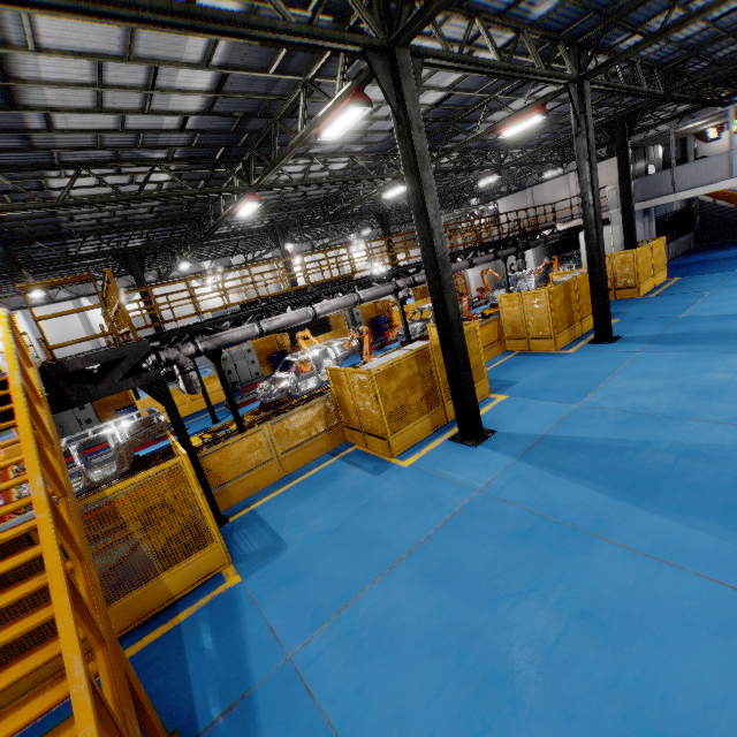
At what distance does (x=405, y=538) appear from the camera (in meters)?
6.15

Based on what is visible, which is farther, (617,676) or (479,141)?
(479,141)

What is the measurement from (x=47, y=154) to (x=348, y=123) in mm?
7761

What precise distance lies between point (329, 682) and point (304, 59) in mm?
11388

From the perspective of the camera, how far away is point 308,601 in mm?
5422

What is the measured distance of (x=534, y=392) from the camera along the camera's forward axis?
1034 cm

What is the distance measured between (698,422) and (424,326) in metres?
12.3

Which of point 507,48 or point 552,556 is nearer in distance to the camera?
point 552,556

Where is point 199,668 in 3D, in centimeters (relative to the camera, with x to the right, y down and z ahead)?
(-221, 394, 484)

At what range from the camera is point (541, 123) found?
18.4m

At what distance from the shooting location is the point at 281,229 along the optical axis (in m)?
21.4

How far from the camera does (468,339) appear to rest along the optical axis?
10.3 metres

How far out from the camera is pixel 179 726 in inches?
166

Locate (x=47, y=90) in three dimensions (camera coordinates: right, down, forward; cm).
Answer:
(-622, -539, 715)

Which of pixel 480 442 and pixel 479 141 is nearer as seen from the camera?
pixel 480 442

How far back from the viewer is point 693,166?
57.7 feet

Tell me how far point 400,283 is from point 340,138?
18.7 ft

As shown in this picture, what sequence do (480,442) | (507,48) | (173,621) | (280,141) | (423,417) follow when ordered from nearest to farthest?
(173,621), (480,442), (423,417), (507,48), (280,141)

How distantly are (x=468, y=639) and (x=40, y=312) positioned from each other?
3451 centimetres

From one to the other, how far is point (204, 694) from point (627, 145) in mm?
22770

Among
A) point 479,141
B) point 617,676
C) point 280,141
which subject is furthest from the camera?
point 479,141

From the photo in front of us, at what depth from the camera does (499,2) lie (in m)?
8.16

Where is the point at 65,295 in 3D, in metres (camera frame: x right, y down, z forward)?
(-22.80, -5.49, 27.69)
